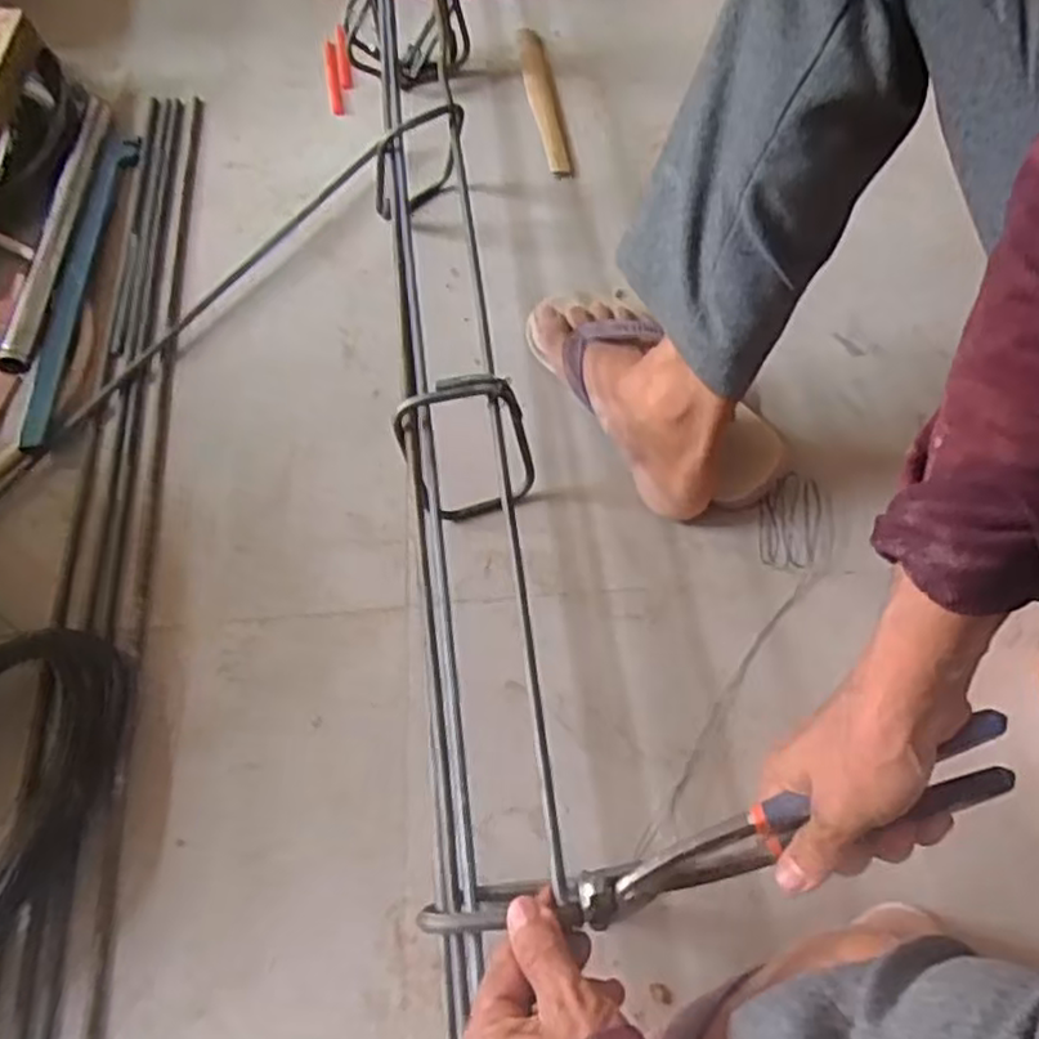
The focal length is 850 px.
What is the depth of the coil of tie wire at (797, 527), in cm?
67.2
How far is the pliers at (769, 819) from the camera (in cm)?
41.9
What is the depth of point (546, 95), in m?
0.900
